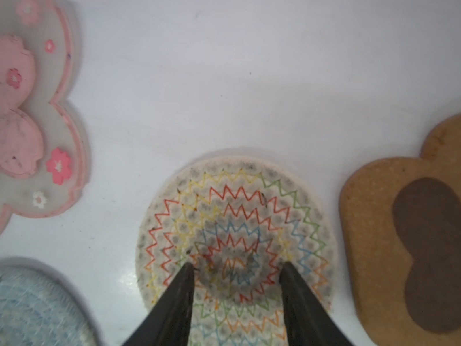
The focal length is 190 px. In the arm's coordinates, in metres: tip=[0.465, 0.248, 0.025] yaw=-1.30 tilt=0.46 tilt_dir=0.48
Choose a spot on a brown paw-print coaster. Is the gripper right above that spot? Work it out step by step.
Brown paw-print coaster: at (429, 212)
Where the gripper would land: (233, 268)
Error right in the picture ≈ 0.091 m
Error up in the picture ≈ 0.029 m
Picture right, in the arm's axes = (cos(yaw), sin(yaw)) = (cos(-1.30), sin(-1.30)) = (0.267, -0.964)
Picture up, in the arm's axes = (-sin(yaw), cos(yaw)) = (0.964, 0.267)
Move = error right × picture right + error up × picture up = 0.091 × (0.267, -0.964) + 0.029 × (0.964, 0.267) = (0.052, -0.080) m
Goal = tip + move = (0.465, 0.248) + (0.052, -0.080) = (0.517, 0.168) m
Distance to move = √(0.052² + (-0.080)²) = 0.095 m
Lined up (within 0.02 m)? 0.095 ≥ 0.02, so no
